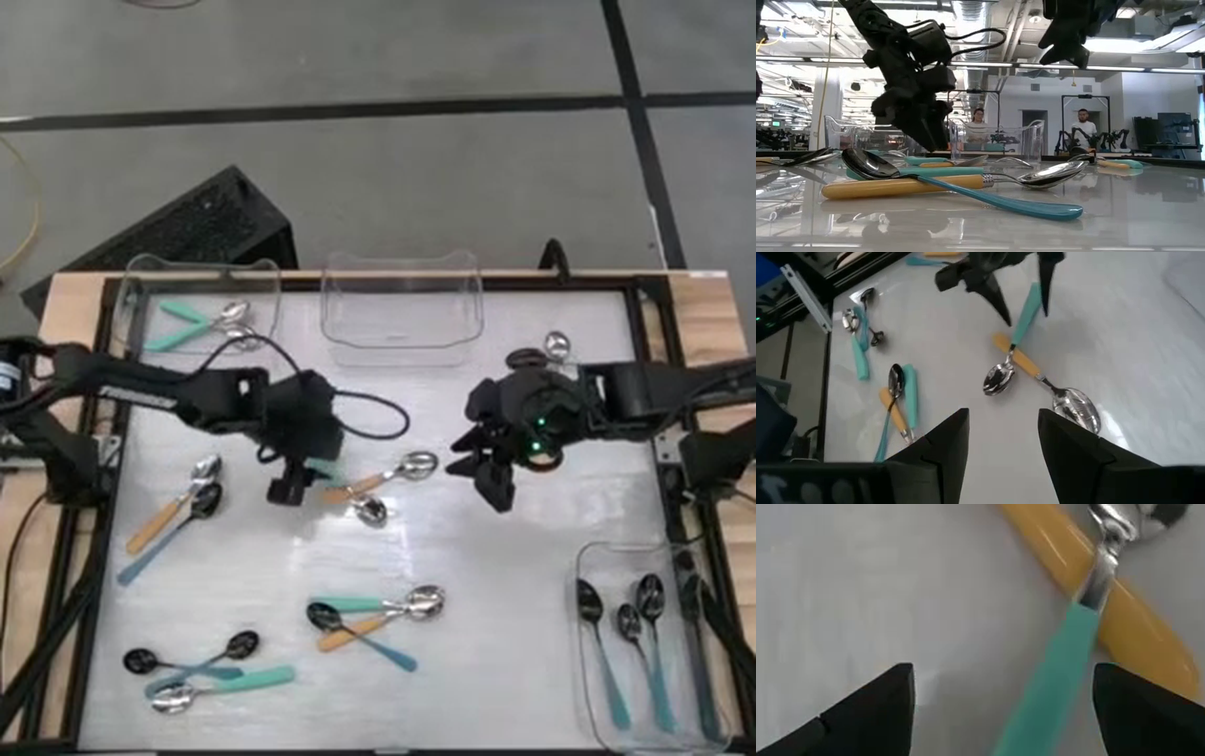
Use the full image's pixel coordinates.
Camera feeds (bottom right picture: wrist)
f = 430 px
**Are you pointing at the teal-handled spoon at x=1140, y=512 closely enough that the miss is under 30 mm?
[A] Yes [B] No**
B

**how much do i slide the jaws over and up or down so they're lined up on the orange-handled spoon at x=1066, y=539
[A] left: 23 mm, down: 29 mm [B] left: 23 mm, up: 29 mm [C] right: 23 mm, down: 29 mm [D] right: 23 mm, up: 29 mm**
D

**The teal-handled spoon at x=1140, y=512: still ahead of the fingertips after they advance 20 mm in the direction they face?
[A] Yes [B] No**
A

